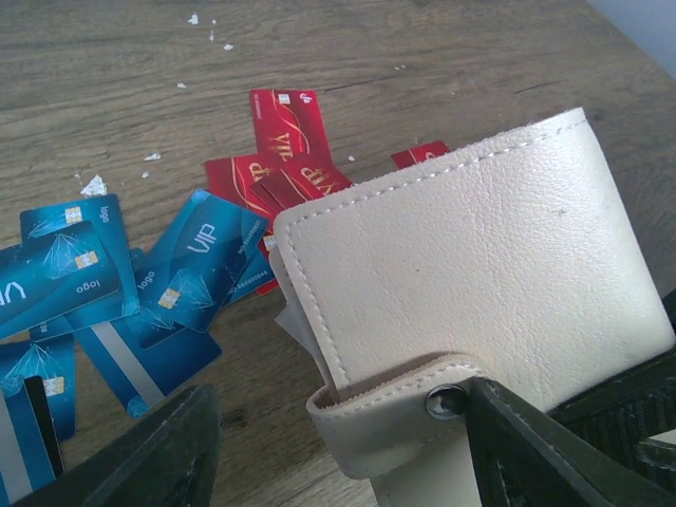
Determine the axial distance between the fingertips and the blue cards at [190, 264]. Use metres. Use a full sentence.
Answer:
To be level with the blue cards at [190, 264], the gripper must still advance 0.151 metres.
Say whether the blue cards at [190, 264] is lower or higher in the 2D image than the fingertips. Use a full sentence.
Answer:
The blue cards at [190, 264] is higher in the 2D image.
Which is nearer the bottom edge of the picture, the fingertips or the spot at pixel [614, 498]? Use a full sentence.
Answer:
The spot at pixel [614, 498] is nearer the bottom of the picture than the fingertips.
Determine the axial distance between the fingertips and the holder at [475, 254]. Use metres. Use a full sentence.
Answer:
To be level with the holder at [475, 254], the gripper must still advance 0.007 metres.
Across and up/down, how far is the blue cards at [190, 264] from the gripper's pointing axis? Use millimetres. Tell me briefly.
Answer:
Move 92 millimetres left and 37 millimetres down.
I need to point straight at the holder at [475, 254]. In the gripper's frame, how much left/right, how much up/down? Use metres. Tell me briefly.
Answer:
The gripper should go 0.027 metres right and 0.036 metres up.
